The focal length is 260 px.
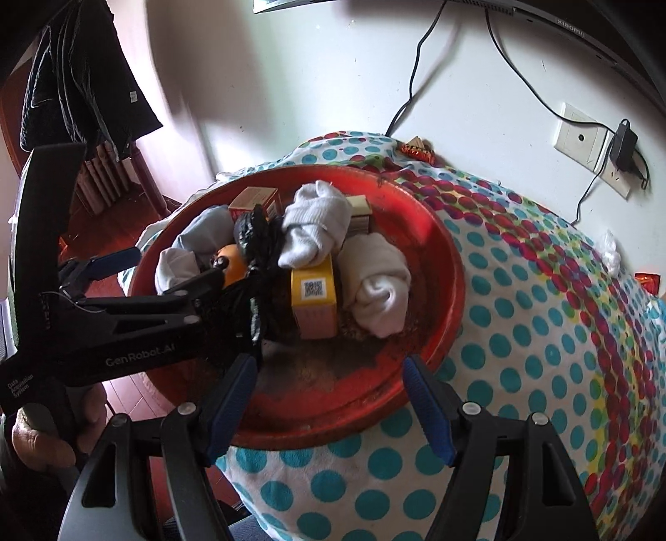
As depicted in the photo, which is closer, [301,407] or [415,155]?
[301,407]

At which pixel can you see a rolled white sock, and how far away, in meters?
[378, 286], 0.182 meters

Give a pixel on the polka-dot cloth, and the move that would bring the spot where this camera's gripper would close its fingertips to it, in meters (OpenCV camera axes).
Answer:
(541, 333), offset (0.216, 0.010, 0.061)

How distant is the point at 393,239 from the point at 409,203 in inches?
1.82

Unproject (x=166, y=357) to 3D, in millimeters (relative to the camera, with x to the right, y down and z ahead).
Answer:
(-75, 33, 99)

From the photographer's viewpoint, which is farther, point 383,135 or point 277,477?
point 383,135

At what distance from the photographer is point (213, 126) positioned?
26.17 inches

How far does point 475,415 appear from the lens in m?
0.064

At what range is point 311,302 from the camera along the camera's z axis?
0.169 meters

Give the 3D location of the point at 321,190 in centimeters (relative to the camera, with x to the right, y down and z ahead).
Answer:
(-0.5, -7.2, 17.9)

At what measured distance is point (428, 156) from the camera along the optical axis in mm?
382

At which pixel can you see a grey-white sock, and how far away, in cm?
(316, 224), 16.7 cm

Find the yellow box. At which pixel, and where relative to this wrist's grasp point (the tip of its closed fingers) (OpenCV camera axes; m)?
(314, 295), offset (-0.010, -0.031, 0.043)

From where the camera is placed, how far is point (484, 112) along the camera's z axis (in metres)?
0.279

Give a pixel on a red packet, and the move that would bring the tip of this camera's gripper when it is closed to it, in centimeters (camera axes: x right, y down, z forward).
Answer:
(416,150), offset (15.5, -27.8, 25.6)

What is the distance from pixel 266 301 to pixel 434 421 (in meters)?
0.149

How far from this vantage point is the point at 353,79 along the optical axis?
1.181 ft

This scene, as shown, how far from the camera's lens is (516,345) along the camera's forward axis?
187 millimetres

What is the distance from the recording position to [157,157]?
1.070 metres

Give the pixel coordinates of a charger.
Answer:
(624, 145)

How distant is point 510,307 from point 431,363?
13.8 centimetres

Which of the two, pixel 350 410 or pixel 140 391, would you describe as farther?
pixel 140 391

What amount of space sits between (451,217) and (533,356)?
19.7cm
